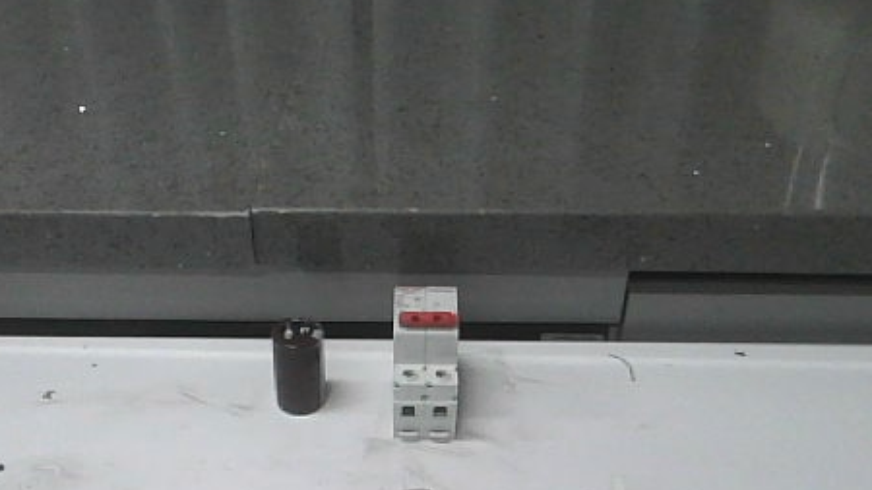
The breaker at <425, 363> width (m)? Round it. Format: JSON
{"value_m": 0.04}
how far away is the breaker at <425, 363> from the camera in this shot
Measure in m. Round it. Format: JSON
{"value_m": 0.53}
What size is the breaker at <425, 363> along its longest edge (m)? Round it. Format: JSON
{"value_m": 0.09}
